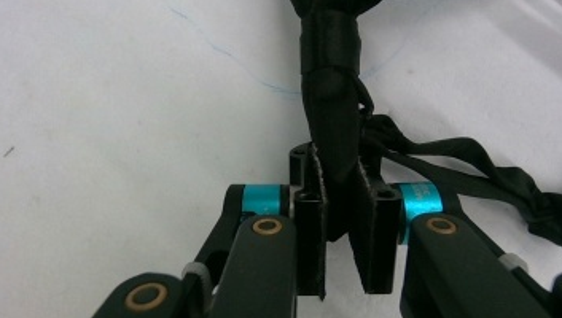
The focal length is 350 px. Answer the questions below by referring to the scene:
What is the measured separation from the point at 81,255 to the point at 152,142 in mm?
44

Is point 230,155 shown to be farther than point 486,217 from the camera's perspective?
Yes

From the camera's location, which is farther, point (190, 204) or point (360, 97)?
point (190, 204)

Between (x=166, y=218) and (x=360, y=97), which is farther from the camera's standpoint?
(x=166, y=218)

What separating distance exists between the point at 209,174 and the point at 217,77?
0.03 metres

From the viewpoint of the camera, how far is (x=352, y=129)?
0.256 feet

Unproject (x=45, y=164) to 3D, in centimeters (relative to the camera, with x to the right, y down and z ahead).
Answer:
(-8.0, 0.2, 12.1)

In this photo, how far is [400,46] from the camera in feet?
0.36

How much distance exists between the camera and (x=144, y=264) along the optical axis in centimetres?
11.5

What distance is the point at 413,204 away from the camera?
7.7 centimetres

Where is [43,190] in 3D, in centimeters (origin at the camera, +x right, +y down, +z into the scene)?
(-8.0, 1.1, 12.0)

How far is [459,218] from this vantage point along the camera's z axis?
71 mm

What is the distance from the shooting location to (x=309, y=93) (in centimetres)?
7.8

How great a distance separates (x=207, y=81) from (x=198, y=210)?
0.04m

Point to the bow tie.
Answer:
(330, 56)

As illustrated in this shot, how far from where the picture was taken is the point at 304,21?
0.256ft

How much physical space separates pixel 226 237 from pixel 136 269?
0.06 m

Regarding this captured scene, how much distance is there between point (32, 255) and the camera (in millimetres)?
119
